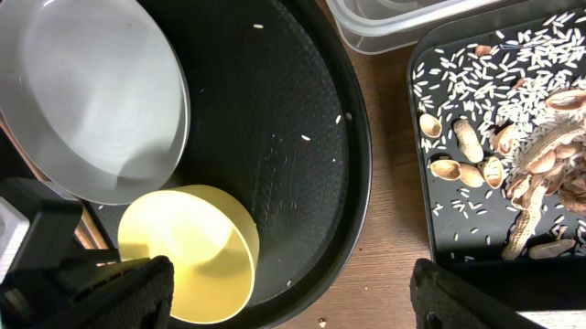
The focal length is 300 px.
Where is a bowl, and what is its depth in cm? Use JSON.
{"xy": [186, 223], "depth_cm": 27.4}
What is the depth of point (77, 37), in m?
0.249
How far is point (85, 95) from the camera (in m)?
0.265
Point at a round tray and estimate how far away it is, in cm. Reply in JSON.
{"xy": [271, 77], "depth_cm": 22.2}
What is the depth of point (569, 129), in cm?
18.4
